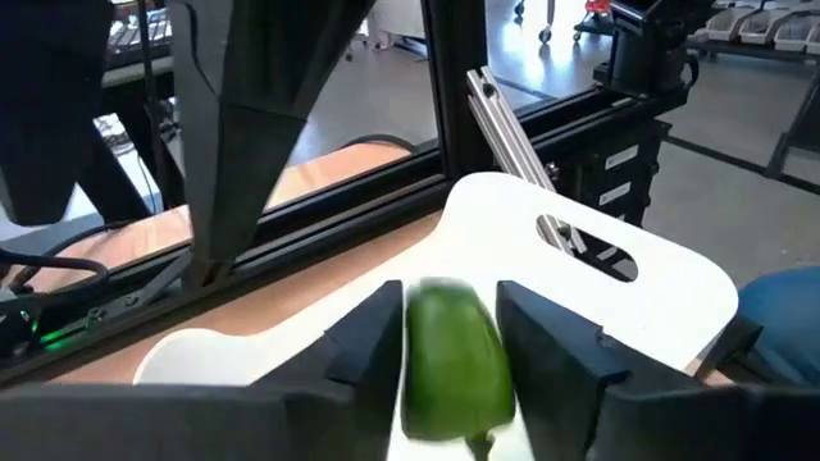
<question>side-to-side offset of the small green pepper seen at [447, 365] from fingertips
I need it in inches.</question>
<answer>0.1 inches to the left</answer>
